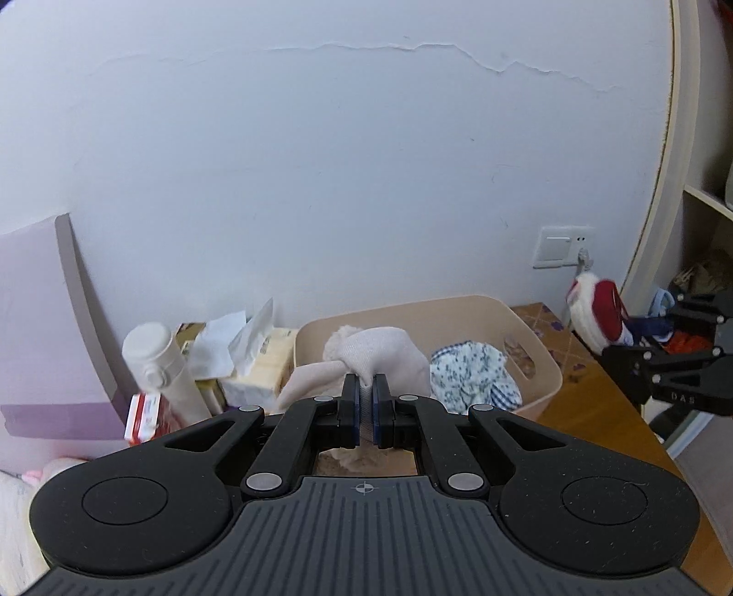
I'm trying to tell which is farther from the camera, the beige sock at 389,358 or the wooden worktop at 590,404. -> wooden worktop
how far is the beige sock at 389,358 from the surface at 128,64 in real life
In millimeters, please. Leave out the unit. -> 456
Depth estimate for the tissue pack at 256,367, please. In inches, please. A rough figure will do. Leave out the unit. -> 17
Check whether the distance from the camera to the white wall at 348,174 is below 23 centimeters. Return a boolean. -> false
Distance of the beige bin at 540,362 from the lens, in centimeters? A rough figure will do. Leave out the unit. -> 40
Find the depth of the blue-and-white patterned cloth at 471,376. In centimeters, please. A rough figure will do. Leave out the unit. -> 38
